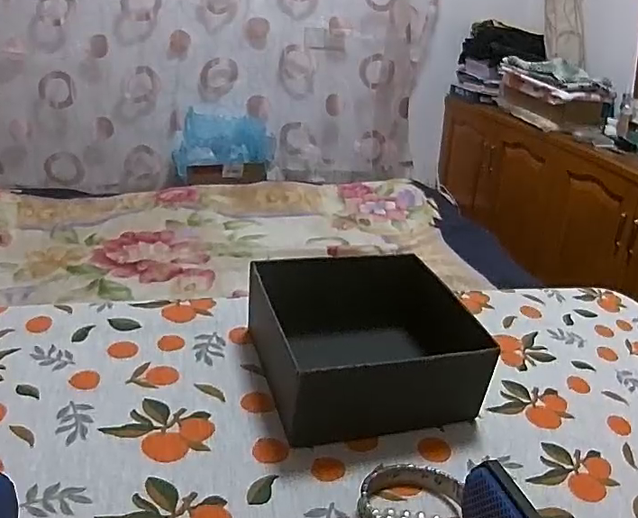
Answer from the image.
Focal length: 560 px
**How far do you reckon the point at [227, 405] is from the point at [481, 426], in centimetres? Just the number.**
16

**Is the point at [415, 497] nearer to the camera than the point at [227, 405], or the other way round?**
point at [415, 497]

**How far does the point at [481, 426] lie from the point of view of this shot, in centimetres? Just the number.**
34

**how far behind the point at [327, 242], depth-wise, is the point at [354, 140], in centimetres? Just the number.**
98

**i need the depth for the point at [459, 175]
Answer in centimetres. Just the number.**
237

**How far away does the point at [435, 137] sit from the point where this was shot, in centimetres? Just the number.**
245

